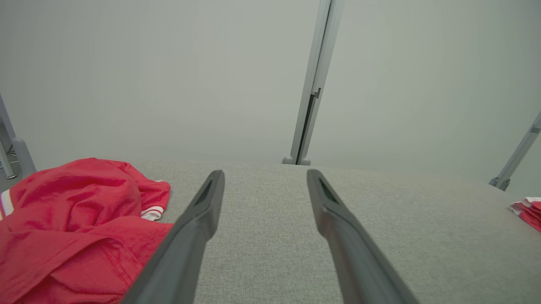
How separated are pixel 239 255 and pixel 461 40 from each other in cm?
93.8

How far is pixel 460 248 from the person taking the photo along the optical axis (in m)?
0.273

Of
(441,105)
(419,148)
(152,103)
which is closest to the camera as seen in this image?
(152,103)

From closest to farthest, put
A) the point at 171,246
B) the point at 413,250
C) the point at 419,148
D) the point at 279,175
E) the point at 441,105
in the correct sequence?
the point at 171,246, the point at 413,250, the point at 279,175, the point at 441,105, the point at 419,148

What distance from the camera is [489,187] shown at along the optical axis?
508mm

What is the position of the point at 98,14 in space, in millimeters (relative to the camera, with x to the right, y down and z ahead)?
(-467, -401, 540)

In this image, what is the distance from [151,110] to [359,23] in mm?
705

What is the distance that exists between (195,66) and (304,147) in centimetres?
45.9

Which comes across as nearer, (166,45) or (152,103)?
(166,45)

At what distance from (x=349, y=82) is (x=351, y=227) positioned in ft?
2.373

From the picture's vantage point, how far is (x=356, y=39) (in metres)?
0.632

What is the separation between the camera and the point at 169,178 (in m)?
0.352

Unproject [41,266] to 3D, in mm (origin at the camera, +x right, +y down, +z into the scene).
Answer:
(-175, 81, 149)

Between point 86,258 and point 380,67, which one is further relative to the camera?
point 380,67

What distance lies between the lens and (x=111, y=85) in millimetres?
627

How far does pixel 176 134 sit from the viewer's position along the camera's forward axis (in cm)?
72.2

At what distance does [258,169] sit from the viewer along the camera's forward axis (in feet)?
1.424

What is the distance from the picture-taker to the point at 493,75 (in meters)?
0.713

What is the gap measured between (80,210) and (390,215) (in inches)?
15.60

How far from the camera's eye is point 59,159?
719 millimetres

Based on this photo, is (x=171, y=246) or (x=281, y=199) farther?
(x=281, y=199)

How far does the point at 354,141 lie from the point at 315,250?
64.1 centimetres

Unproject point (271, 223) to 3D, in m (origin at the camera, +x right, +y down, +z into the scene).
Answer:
(0.003, 0.082, 0.277)
